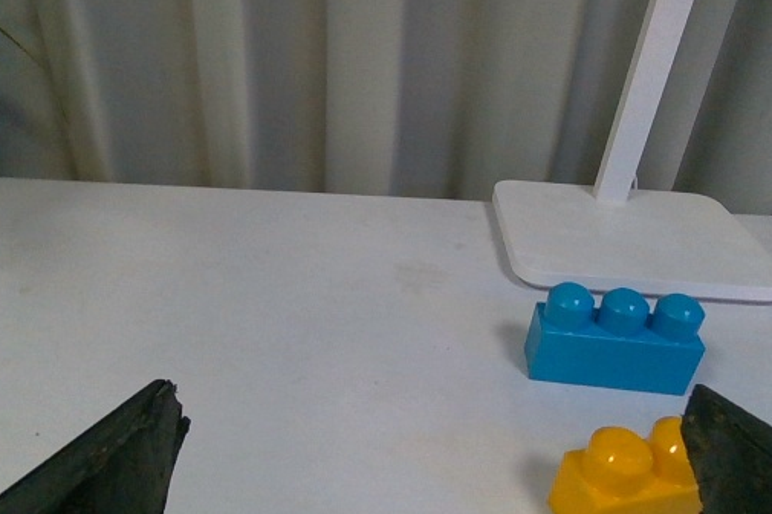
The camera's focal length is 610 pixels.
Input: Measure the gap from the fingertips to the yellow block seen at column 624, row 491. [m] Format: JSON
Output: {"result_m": 0.193}
